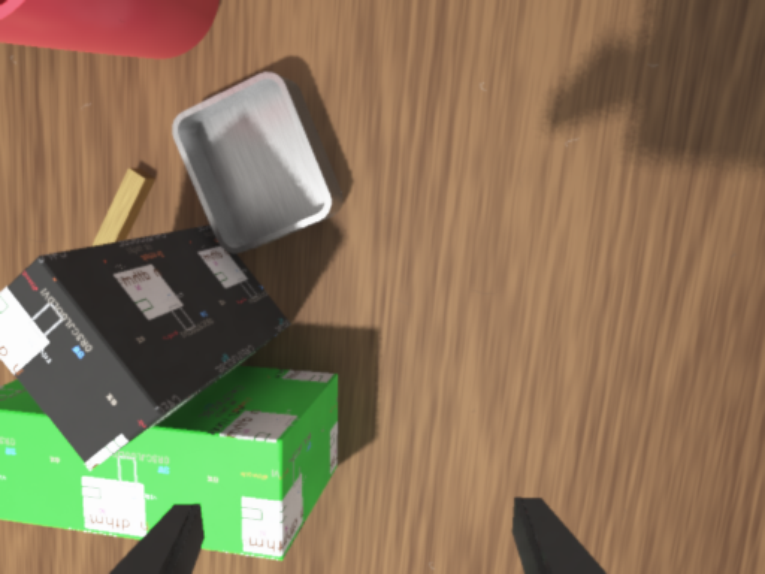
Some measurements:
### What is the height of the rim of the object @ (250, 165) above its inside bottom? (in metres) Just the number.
0.02

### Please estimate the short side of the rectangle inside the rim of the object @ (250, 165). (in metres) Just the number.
0.06

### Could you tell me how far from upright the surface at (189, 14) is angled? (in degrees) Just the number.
6

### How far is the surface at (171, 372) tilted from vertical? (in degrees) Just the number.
0

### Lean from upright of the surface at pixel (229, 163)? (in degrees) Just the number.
90

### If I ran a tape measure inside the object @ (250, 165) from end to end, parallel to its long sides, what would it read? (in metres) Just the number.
0.07

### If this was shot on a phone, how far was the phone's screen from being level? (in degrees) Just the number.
15

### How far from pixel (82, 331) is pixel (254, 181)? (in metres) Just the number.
0.14

